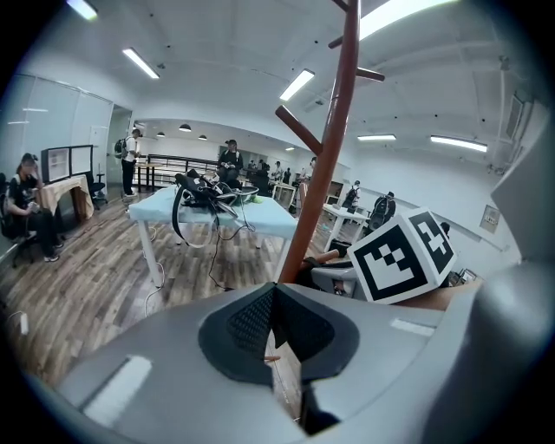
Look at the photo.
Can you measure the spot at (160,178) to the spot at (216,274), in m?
4.522 m
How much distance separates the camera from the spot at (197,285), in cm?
104.7 cm
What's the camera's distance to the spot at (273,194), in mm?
4113 mm
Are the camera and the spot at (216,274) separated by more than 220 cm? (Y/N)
N
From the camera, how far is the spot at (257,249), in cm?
183.2 cm
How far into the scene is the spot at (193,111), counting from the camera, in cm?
264.4 cm
